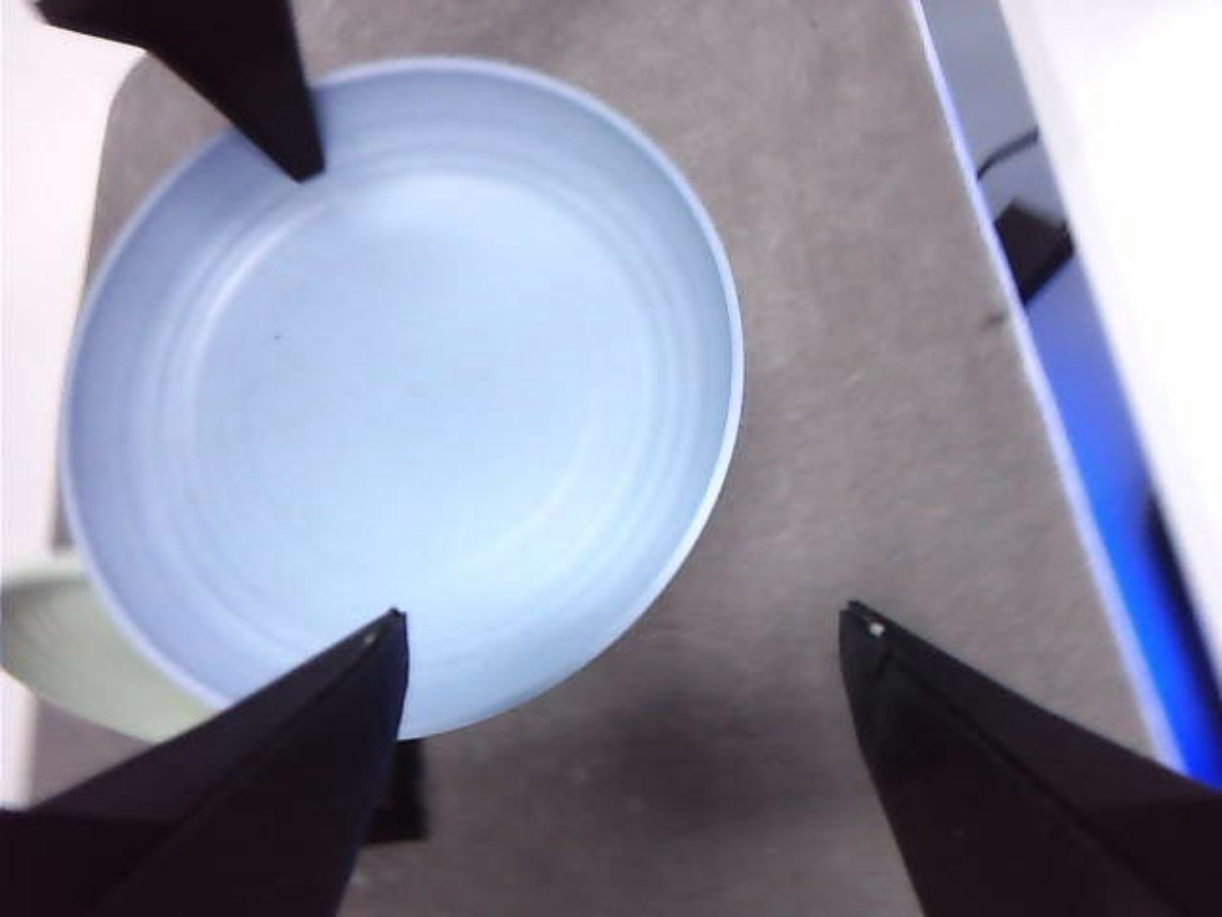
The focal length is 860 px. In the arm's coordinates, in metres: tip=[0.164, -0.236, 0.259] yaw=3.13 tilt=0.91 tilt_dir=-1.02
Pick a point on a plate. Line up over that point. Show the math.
Plate: at (426, 381)
Going straight down, the gripper lands at: (1006, 732)
Error right in the image ≈ -0.106 m
Error up in the image ≈ 0.094 m
Image right, in the arm's axes = (cos(yaw), sin(yaw)) = (cos(3.13), sin(3.13)) = (-1.000, 0.012)
Image up, in the arm's axes = (-sin(yaw), cos(yaw)) = (-0.012, -1.000)
Move = error right × image right + error up × image up = -0.106 × (-1.000, 0.012) + 0.094 × (-0.012, -1.000) = (0.105, -0.095) m
Target = tip + move = (0.164, -0.236) + (0.105, -0.095) = (0.269, -0.331) m
Distance to move = √(0.105² + (-0.095)²) = 0.142 m
Lined up before the move (within 0.02 m)? 0.142 ≥ 0.02, so no
